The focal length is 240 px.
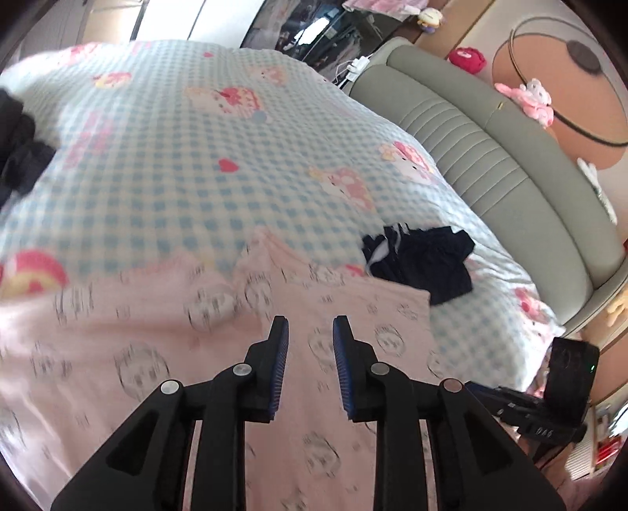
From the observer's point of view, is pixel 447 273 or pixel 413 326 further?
pixel 447 273

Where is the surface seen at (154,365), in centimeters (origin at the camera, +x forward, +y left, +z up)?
(14.2, 11.5, -7.8)

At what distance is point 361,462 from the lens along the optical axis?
159mm

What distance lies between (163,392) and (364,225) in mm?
394

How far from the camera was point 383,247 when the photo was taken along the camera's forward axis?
1.202 ft

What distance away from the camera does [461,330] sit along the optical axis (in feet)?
1.081

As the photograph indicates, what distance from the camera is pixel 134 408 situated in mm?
113

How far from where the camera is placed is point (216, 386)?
6.8 centimetres

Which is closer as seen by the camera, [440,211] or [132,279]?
[132,279]

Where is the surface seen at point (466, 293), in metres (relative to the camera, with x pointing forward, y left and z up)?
(0.382, -0.299, -0.062)

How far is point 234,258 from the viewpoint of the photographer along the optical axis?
248mm

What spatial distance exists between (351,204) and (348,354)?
1.231 ft

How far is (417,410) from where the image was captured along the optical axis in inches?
2.45

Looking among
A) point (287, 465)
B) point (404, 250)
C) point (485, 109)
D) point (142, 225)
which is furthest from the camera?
point (485, 109)

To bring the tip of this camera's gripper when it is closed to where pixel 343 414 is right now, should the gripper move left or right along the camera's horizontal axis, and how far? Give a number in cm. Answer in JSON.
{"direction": "right", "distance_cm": 3.3}

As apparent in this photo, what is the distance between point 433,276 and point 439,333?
9.7 centimetres

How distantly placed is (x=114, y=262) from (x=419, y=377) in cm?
35.4

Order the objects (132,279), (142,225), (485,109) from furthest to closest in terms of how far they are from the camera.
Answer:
(485,109) > (142,225) > (132,279)

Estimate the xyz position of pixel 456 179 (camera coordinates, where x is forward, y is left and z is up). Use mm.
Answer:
(706, -527, 287)

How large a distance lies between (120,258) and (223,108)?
1.394ft

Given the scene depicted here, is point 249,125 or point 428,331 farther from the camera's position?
point 249,125

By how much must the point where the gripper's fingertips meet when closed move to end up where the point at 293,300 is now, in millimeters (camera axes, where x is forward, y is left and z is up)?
(112, 15, -5)

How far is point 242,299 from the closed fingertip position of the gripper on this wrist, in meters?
0.100

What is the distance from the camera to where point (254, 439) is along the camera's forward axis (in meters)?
0.139

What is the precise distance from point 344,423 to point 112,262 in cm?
26.3

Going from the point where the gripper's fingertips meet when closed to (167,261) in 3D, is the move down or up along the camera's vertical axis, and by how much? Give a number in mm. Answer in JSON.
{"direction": "up", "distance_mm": 34}

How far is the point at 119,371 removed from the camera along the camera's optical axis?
0.124 metres
